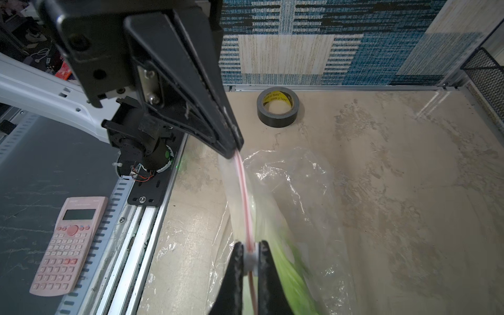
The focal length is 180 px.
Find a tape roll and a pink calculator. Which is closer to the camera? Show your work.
Tape roll: at (277, 93), depth ≈ 47.2 cm
Pink calculator: at (56, 277), depth ≈ 30.2 cm
Compare the depths: 30.2 < 47.2
Closer: pink calculator
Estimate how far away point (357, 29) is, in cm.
44.1
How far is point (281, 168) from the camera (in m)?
0.39
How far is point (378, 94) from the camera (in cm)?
47.7
